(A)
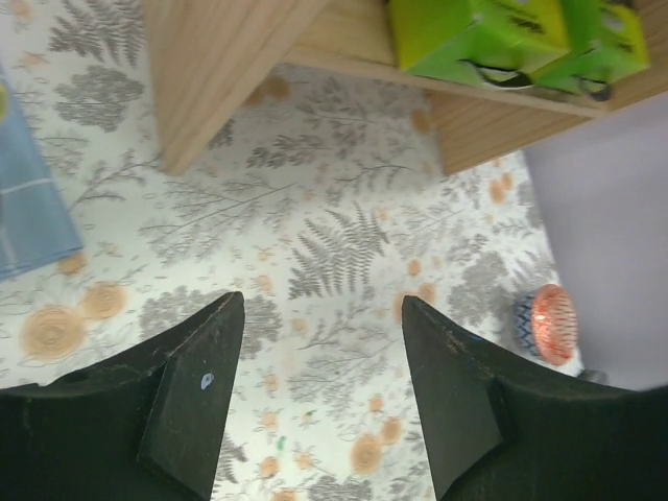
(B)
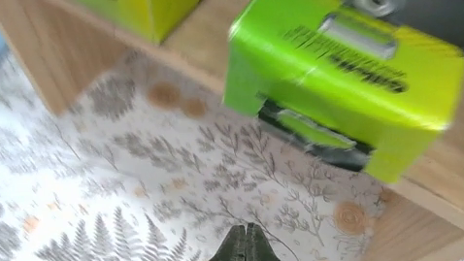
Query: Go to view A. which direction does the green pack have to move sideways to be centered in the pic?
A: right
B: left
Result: B
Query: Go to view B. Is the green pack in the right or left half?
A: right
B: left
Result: A
